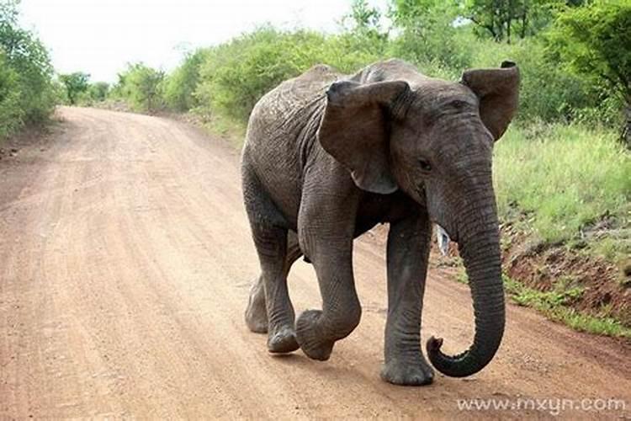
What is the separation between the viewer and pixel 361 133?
515cm

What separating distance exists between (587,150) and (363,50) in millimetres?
12401

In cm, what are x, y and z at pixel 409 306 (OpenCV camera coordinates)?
(63, 65, 580)

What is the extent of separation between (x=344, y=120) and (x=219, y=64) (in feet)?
82.2

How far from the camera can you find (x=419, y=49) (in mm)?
22734

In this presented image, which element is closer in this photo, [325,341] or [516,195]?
[325,341]

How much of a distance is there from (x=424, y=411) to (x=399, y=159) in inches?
59.9

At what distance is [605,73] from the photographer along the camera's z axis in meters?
12.6

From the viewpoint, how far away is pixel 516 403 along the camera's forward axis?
536 cm

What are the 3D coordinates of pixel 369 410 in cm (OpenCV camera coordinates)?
(33, 121, 525)

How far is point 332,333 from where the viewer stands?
564 centimetres

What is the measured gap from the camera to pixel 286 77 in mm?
23234

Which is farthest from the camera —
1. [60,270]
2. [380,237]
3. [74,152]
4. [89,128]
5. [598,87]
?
[89,128]

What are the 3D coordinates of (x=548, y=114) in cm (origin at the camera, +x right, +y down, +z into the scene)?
(458, -189, 1695)

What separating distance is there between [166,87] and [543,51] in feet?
89.1

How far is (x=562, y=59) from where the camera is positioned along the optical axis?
15.4 m

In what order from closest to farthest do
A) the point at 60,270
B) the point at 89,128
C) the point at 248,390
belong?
1. the point at 248,390
2. the point at 60,270
3. the point at 89,128

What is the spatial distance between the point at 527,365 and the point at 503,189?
16.2ft

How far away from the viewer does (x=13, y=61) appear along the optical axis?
83.6 ft

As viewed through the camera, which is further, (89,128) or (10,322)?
(89,128)

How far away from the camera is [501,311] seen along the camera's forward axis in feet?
15.4

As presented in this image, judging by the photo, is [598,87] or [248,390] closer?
[248,390]

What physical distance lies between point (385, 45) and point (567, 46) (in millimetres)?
12104
